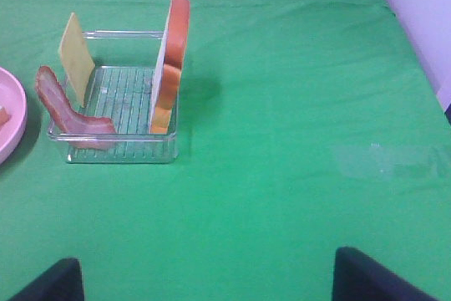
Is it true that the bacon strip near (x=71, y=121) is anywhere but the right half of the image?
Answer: yes
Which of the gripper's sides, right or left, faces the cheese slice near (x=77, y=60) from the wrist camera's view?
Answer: left
